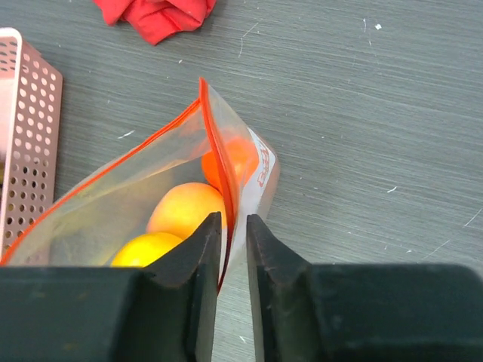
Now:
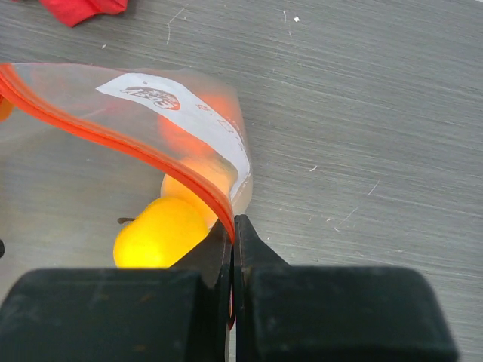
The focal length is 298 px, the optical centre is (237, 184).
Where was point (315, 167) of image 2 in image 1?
[394, 187]
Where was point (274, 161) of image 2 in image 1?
[345, 178]
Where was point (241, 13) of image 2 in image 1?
[316, 24]
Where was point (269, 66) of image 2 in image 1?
[344, 77]
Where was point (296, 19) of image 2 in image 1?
[378, 26]
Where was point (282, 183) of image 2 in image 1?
[353, 204]
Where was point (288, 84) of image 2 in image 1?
[365, 96]
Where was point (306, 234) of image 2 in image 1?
hidden
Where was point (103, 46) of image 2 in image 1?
[180, 61]
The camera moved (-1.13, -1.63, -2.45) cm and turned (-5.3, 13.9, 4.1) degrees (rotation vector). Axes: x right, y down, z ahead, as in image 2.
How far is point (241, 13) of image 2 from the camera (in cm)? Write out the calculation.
Same point in image 1: (316, 24)
Lens distortion: small
With the camera's turn undone = (316, 24) rotated by (5.3, -13.9, -4.1) degrees = (231, -11)
Disparity in y = -11 - 13 = -24 px
Pixels from centre = -11 - 184 = -195 px
Depth = (focal length · move down - pixels from centre · move ahead) / disparity = (298 · (-1.63) - (-195) · (-2.45)) / (-24) = (-485.74 - 477.75) / (-24) = -963.49 / (-24) = 40.1 cm
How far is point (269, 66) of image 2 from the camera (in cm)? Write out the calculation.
Same point in image 1: (344, 77)
Lens distortion: small
With the camera's turn undone = (344, 77) rotated by (5.3, -13.9, -4.1) degrees = (261, 46)
Disparity in y = 46 - 66 = -20 px
Pixels from centre = 46 - 184 = -138 px
Depth = (focal length · move down - pixels from centre · move ahead) / disparity = (298 · (-1.63) - (-138) · (-2.45)) / (-20) = (-485.74 - 338.1) / (-20) = -823.84 / (-20) = 41.2 cm
